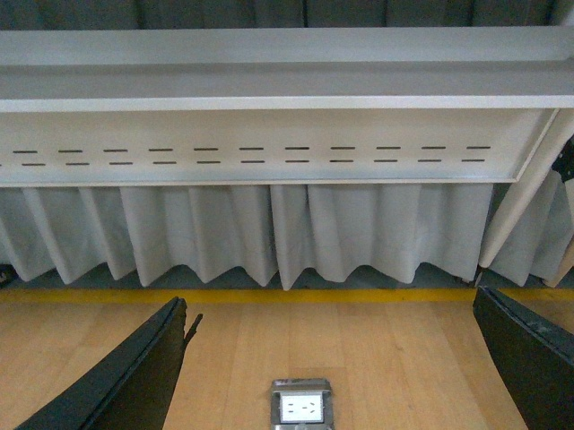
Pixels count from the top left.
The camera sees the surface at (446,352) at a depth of 77.2 cm.
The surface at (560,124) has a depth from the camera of 62.4 cm.
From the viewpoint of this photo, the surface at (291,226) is 80.9 cm away.
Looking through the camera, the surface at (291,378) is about 72.1 cm away.
